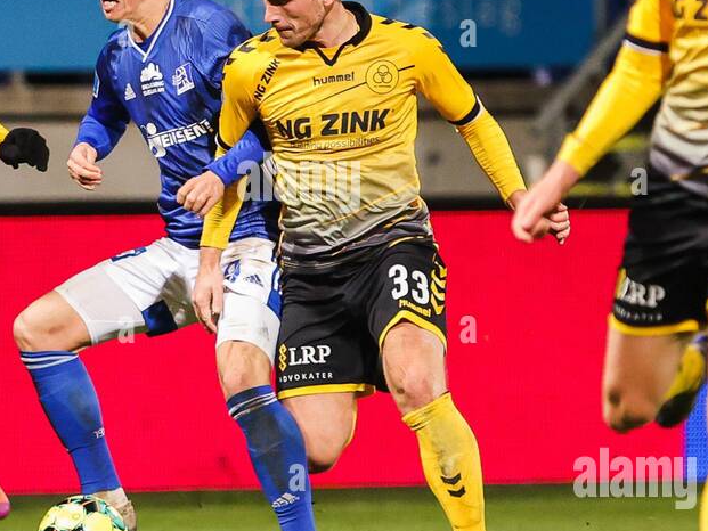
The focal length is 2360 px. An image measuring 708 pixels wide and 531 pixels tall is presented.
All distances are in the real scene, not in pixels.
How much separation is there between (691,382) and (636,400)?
0.56 metres

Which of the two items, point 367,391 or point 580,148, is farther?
point 367,391

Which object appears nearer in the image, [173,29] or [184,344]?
[173,29]

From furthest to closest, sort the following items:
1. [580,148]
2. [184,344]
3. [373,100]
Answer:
[184,344], [373,100], [580,148]

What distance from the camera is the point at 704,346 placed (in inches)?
353

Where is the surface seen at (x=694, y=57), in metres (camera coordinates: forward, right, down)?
(6.01, 0.87, -0.53)

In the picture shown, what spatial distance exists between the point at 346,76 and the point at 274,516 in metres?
3.13

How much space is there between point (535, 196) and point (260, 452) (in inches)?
80.6

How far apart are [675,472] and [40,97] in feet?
11.9

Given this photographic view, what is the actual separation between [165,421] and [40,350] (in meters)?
2.03

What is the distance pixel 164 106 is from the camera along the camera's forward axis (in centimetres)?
821

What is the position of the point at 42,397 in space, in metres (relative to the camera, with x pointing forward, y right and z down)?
(8.26, -1.09, 0.46)

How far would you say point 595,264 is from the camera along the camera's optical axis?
10.4 m

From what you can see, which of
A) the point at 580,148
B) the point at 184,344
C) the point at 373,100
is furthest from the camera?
the point at 184,344

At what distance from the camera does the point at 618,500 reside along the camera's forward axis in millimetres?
10443

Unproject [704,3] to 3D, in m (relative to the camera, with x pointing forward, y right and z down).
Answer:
(5.92, 0.88, -0.66)

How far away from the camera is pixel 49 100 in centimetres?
1155

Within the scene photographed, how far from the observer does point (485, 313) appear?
10.4 m

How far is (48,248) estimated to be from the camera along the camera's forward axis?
10.2 metres

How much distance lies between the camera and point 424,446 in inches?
292

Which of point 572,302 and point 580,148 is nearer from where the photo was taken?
point 580,148

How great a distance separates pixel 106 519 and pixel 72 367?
0.72 metres

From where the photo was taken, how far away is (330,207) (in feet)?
24.9
